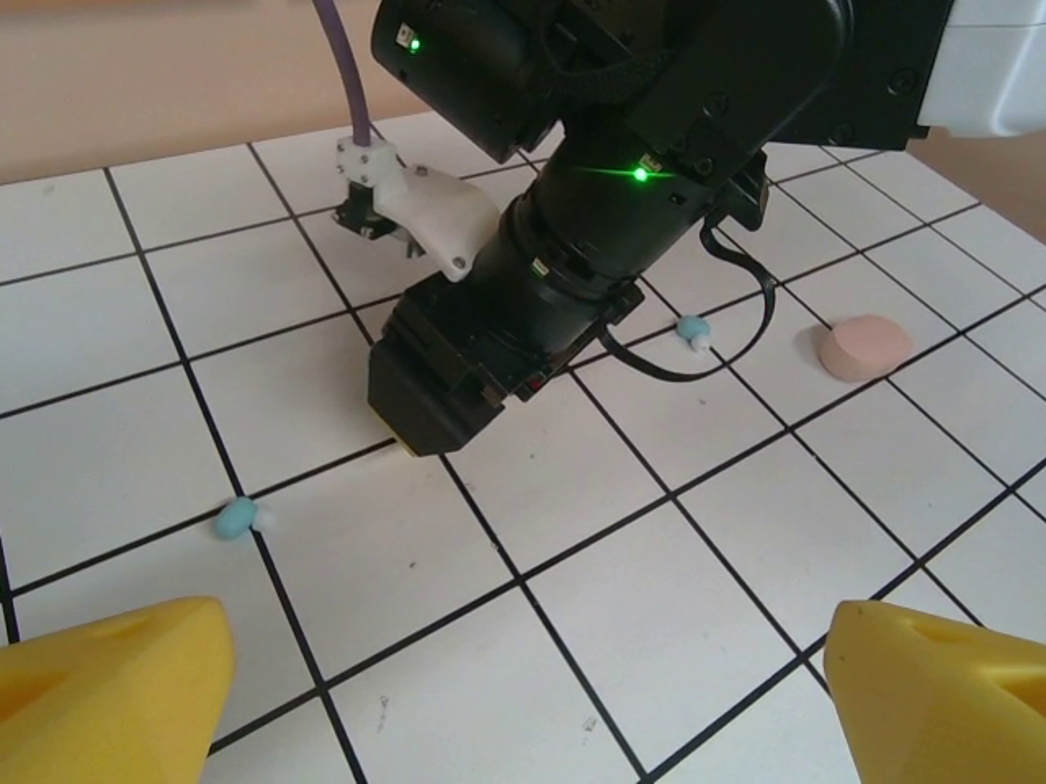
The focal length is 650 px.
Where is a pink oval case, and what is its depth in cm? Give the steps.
Pixel: (862, 347)
Opposite edges: (840, 324), (888, 372)
Apparent size = sqrt((888 - 840)^2 + (372 - 324)^2) = 68 px
Physical size: about 4.3 cm
Depth = focal length * physical size / apparent size = 650 * 4.3 / 68 = 41.1 cm
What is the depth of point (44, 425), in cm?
32.5
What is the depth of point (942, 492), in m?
0.385
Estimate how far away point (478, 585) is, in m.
0.308
